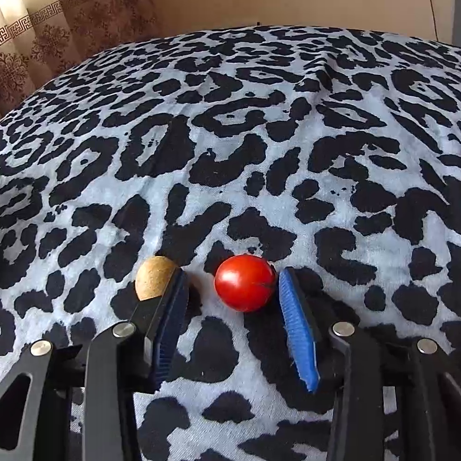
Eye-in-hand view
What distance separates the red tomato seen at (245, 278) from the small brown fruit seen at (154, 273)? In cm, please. Measured point to point, the red tomato seen at (245, 278) and the small brown fruit seen at (154, 273) are 4.4 cm apart.
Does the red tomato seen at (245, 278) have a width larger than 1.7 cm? yes
